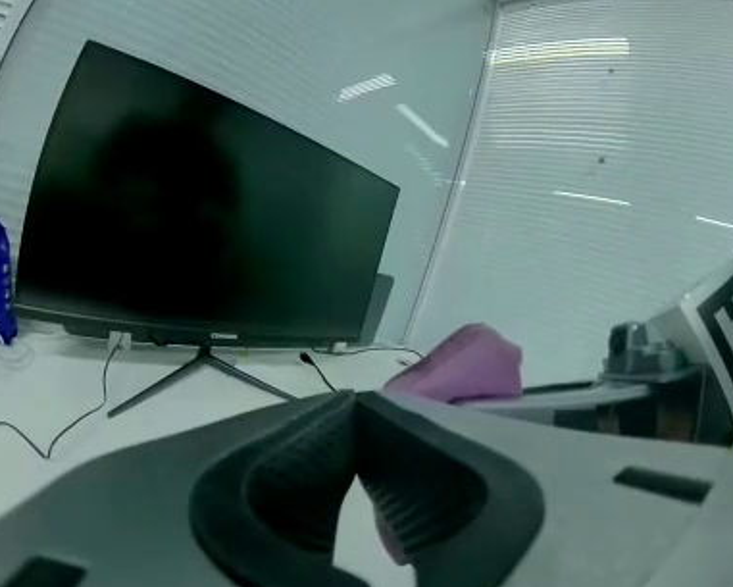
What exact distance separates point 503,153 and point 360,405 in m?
1.11

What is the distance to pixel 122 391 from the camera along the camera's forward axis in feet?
1.15

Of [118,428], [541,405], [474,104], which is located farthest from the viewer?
[474,104]

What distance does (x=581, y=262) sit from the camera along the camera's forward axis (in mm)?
767

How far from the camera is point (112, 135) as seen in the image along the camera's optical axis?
25.2cm

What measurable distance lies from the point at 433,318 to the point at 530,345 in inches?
13.89

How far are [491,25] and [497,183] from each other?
0.77m

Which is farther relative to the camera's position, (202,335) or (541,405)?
(202,335)

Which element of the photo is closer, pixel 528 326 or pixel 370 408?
pixel 370 408

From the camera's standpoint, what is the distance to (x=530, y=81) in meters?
0.84

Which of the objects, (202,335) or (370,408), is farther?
(202,335)

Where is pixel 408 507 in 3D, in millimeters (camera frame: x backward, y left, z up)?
(-83, -13, -68)

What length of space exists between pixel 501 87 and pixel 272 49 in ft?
2.99

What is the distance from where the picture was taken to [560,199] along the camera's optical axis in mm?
804

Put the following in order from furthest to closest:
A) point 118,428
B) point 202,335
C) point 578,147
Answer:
point 578,147
point 202,335
point 118,428

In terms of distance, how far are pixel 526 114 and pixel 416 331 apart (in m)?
0.92

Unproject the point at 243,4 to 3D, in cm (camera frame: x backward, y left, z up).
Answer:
(-38.4, 24.7, 57.0)

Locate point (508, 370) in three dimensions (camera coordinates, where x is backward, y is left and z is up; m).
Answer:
(-0.164, -0.085, -0.047)

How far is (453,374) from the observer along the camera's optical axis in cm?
16.5

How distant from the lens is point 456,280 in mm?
1028

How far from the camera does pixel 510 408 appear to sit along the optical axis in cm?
13.4

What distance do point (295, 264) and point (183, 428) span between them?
0.31 meters

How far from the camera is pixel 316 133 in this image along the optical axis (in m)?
0.61
